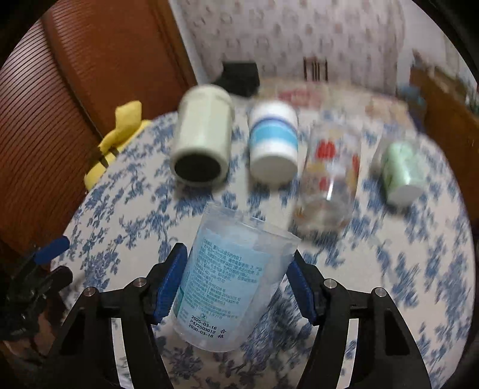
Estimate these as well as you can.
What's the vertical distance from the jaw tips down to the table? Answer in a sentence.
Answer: The tips are 4.1 centimetres up.
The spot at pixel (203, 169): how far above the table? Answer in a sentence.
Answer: It's 3.2 centimetres up.
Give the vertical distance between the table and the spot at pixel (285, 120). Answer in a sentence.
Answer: Its height is 5.7 centimetres.
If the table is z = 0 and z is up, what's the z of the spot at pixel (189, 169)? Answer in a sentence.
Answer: Its height is 3.6 centimetres.
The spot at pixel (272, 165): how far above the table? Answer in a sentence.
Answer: Its height is 3.3 centimetres.
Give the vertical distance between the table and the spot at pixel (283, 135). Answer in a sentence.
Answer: Its height is 5.3 centimetres.
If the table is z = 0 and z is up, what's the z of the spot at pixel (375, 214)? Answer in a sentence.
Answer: It's 0.0 centimetres up.
